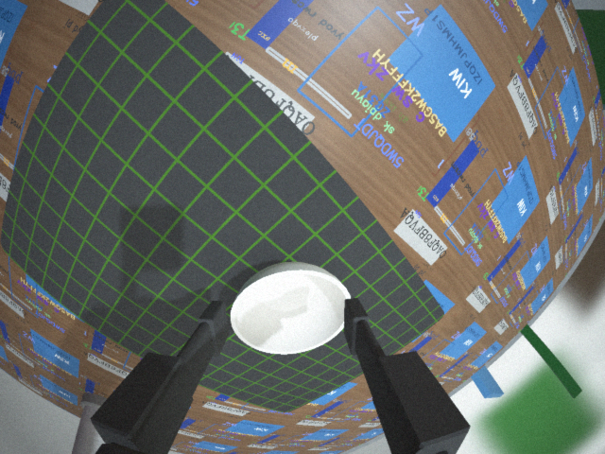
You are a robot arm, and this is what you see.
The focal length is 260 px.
[INFO] the spot at [466, 257] depth: 230 mm
[INFO] the bowl at [289, 308] depth: 208 mm
[INFO] the spot at [79, 292] z-depth: 170 mm
[INFO] the spot at [335, 114] depth estimate: 148 mm
[INFO] lens-to-spot at [407, 335] distance: 271 mm
[INFO] the spot at [481, 241] range from camera: 225 mm
[INFO] farther item, the spot at [60, 324] vs the spot at [367, 137]: The spot at [60, 324]
